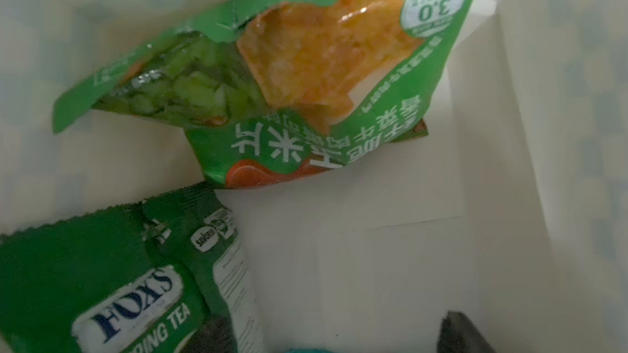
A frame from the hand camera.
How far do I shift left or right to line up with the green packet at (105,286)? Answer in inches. left 2.6 in
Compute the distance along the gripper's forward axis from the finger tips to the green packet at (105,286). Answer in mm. 14 mm
